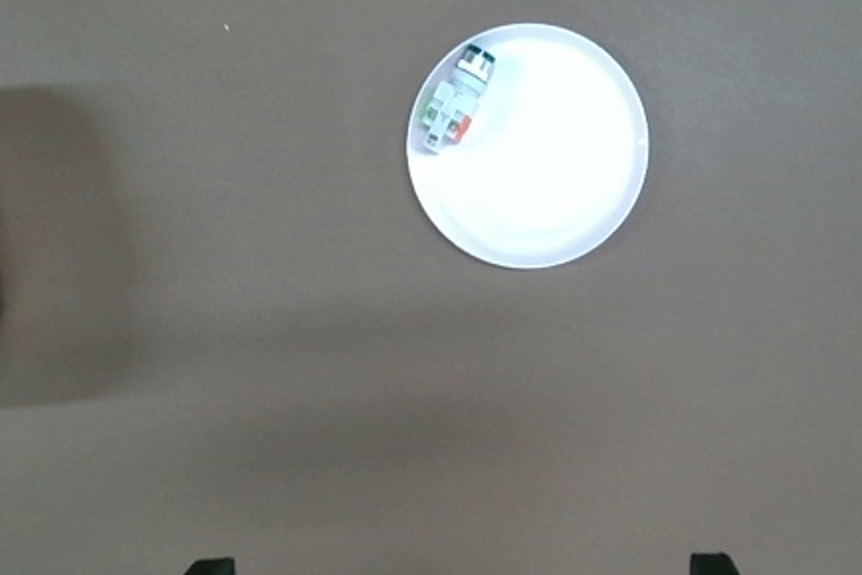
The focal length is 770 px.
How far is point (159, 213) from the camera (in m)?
0.61
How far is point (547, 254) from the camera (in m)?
0.60
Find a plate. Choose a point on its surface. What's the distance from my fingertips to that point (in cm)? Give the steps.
Where the fingertips would meet: at (463, 570), depth ≈ 16.4 cm
Plate: at (541, 179), depth ≈ 60.2 cm
Ahead = object depth - fingertip depth = 60.2 - 16.4 = 43.8 cm
Right of the fingertips ≈ 3.3 cm
Down from the fingertips ≈ -14.7 cm
Distance = sqrt(ahead^2 + right^2 + down^2) = sqrt(43.8^2 + 3.3^2 + (-14.7)^2) = 46.3 cm
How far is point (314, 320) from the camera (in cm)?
62.3
